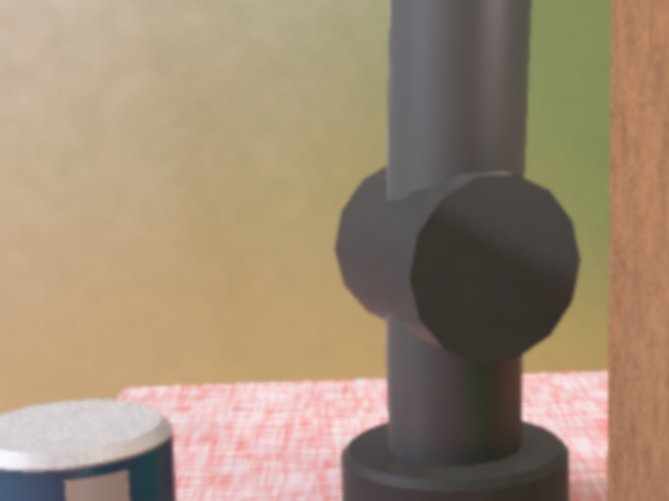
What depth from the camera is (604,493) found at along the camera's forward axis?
0.68 metres

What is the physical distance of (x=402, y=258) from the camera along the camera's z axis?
59.9 cm

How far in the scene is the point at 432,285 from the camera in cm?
59.3

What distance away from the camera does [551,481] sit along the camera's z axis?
628 mm

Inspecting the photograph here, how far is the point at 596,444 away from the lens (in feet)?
2.52

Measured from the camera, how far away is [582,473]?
71.6 cm
